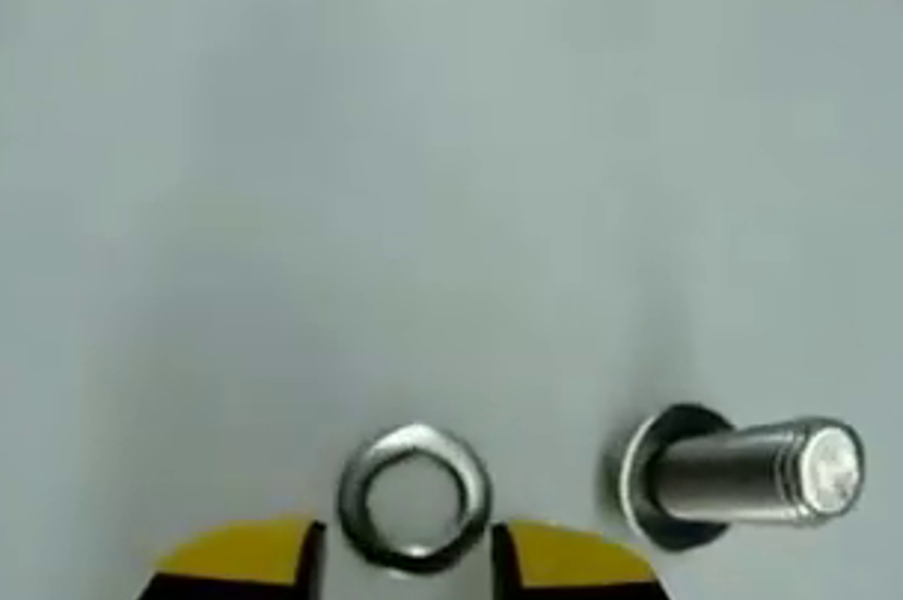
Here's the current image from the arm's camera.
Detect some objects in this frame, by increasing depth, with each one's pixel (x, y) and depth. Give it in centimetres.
silver metal ring: [631, 461]; 12.9 cm
silver metal ring: [429, 444]; 13.9 cm

